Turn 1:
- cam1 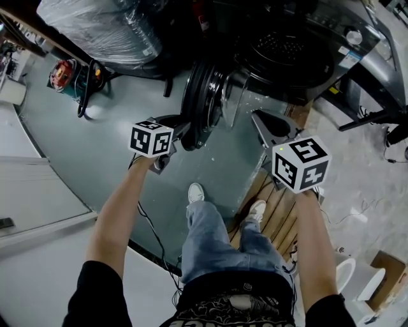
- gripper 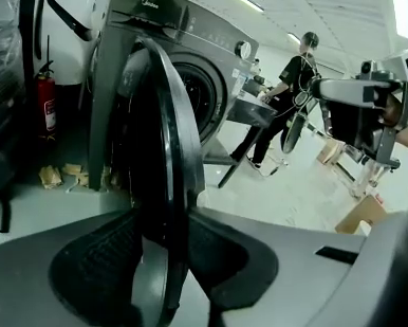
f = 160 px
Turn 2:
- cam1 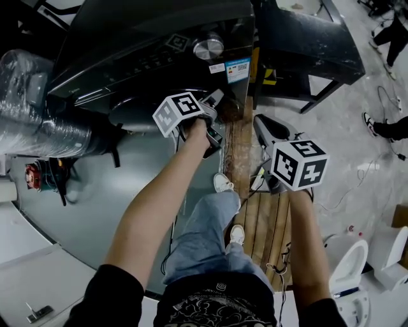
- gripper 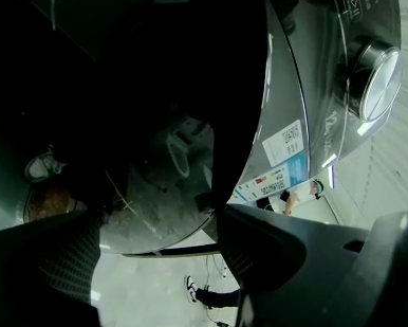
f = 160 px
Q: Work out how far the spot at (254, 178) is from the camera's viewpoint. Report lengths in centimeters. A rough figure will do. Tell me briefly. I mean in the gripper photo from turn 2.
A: Around 15 cm.
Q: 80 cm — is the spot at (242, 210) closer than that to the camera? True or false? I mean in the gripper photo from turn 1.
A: false
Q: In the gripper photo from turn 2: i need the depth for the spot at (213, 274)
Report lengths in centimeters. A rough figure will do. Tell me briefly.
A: Maybe 190 cm.
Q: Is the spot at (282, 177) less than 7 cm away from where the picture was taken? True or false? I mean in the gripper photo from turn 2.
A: false
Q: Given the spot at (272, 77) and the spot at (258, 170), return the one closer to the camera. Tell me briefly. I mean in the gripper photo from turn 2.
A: The spot at (272, 77) is the nearer one.
